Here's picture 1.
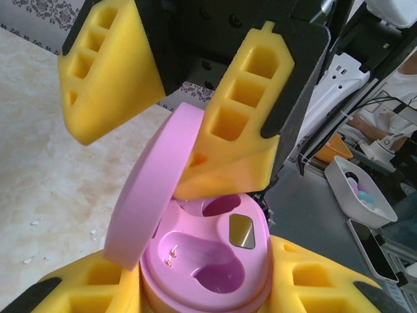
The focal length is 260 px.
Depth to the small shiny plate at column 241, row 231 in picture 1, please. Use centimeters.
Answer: 8.1 cm.
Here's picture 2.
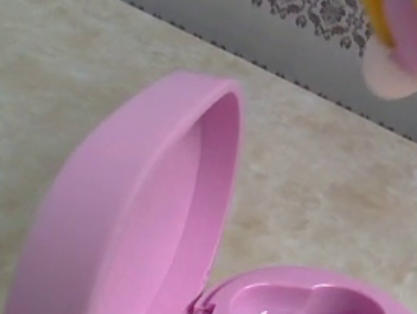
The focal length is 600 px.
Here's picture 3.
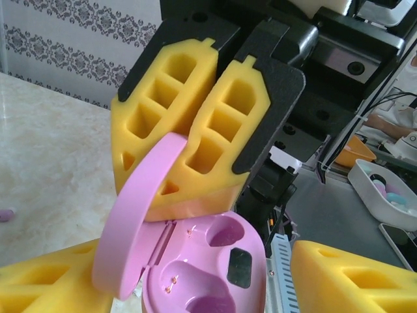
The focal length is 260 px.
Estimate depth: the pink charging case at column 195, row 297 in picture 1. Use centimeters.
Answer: 6.1 cm.
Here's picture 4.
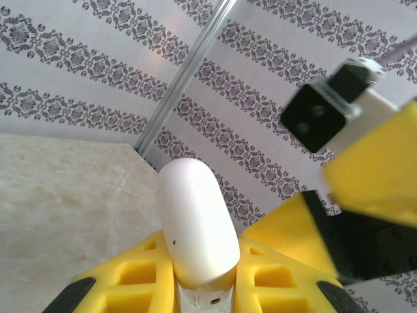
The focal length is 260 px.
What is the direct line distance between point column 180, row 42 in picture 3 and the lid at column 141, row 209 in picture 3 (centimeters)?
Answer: 6.5 cm.
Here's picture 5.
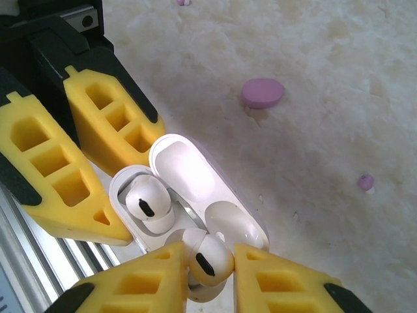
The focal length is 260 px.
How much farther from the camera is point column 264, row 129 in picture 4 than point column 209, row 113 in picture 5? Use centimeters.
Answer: 34.1 cm.
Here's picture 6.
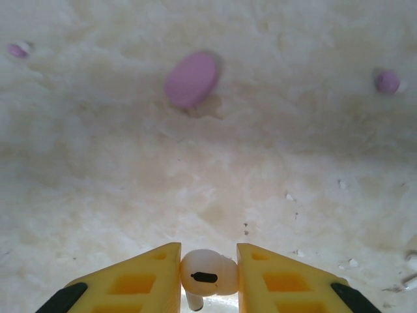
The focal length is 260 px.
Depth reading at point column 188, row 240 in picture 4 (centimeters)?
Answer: 6.8 cm.
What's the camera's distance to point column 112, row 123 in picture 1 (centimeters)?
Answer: 12.2 cm.
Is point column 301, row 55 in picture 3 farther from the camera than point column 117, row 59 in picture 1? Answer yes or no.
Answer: No.
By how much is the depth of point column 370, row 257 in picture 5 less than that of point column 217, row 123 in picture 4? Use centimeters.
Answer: 48.0 cm.
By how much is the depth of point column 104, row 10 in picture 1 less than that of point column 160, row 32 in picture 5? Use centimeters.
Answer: 32.9 cm.
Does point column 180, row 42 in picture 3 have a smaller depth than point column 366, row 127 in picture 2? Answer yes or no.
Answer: Yes.
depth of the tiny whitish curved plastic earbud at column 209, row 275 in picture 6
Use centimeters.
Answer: 8.0 cm.
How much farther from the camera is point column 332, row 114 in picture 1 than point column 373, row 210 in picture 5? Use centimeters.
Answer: 39.6 cm.
